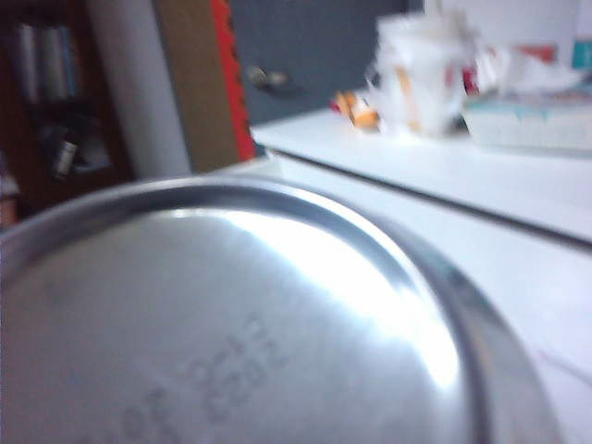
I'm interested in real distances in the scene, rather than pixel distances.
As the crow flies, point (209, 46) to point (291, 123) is 1.18m.
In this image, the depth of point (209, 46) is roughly 1.64m.
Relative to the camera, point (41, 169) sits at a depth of 1.79m.
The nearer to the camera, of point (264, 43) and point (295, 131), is point (295, 131).
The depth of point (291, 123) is 0.64m.
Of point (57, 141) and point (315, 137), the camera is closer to point (315, 137).
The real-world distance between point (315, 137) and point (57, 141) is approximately 1.73m.
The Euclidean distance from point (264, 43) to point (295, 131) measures 0.74m.
